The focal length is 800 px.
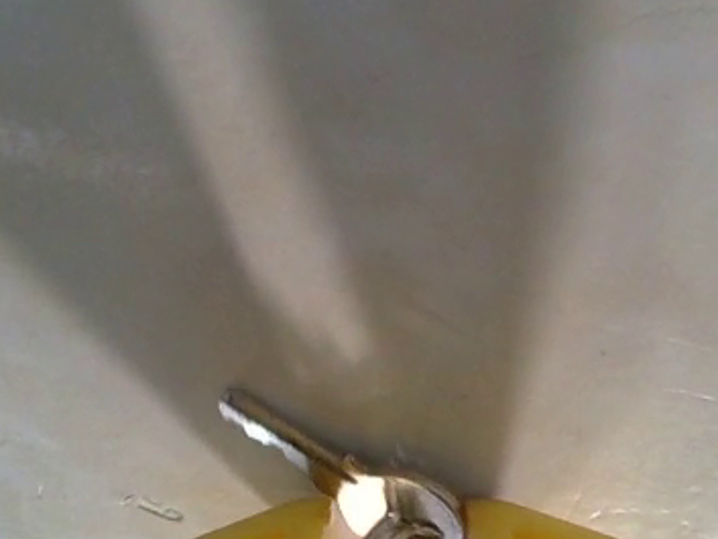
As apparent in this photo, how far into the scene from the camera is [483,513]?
8.5 cm

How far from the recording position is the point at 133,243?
8.0 centimetres

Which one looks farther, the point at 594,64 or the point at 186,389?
the point at 186,389

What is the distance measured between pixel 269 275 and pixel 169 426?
2.3cm

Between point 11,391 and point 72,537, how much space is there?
0.072 feet

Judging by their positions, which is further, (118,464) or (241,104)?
(118,464)

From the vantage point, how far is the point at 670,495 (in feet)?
0.288

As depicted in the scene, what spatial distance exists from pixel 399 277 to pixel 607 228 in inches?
0.80

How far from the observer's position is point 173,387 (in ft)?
0.289

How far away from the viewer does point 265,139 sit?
0.073 m

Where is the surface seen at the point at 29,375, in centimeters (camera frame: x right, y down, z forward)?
(-3.6, 1.1, 8.9)

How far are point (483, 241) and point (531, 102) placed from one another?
0.014 meters

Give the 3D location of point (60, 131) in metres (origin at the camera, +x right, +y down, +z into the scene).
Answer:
(-0.028, -0.013, 0.075)

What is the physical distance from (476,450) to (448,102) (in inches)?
1.54

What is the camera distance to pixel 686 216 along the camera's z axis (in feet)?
0.237

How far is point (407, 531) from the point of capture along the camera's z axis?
92 mm

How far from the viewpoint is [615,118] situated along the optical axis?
0.069 meters

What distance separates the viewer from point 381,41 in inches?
2.68

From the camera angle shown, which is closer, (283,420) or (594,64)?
(594,64)

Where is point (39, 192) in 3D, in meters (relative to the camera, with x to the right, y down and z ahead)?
(-0.031, -0.008, 0.079)
